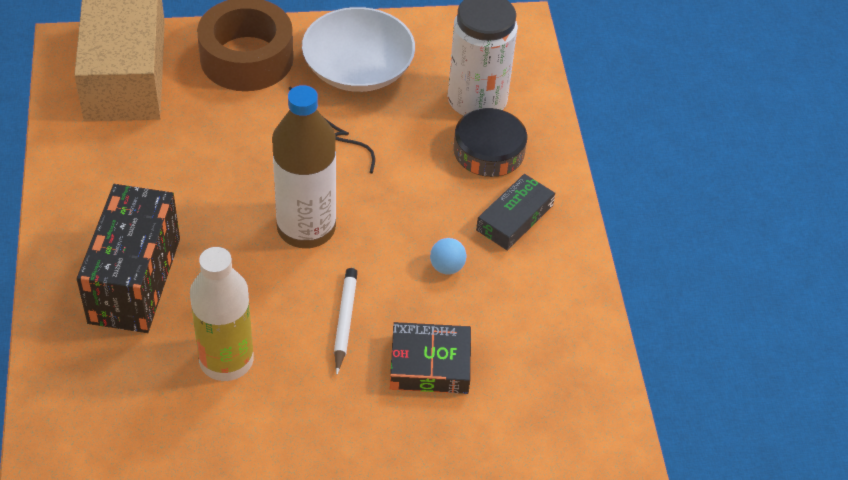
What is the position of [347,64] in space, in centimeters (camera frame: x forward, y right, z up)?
(173.5, -9.5, 21.7)

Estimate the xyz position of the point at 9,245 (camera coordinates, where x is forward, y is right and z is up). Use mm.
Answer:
(2707, -801, -11)

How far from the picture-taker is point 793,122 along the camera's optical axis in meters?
3.017

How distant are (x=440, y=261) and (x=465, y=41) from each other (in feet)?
0.867

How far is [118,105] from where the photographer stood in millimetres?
1642

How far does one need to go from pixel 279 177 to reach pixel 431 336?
0.762ft

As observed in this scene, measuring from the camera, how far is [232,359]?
141.6 cm

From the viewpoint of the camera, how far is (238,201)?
159.4cm

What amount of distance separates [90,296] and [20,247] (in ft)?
0.496

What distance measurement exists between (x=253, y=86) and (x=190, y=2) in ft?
5.047

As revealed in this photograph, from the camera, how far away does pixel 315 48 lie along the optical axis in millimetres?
1729

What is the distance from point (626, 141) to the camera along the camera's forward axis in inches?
116.45

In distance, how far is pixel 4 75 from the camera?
2991 mm

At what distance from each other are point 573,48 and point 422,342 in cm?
179.0

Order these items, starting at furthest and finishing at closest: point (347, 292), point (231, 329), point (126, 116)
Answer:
point (126, 116), point (347, 292), point (231, 329)

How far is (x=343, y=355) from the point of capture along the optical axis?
145.8cm

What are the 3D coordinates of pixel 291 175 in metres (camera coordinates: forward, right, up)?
(1.463, -0.138, 0.067)

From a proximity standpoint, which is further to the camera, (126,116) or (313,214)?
(126,116)

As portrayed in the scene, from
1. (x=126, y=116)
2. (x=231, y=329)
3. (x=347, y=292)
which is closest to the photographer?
(x=231, y=329)

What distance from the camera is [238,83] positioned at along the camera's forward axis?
1693 mm

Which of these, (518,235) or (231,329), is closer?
(231,329)

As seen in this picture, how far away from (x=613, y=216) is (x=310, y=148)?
147.6 centimetres
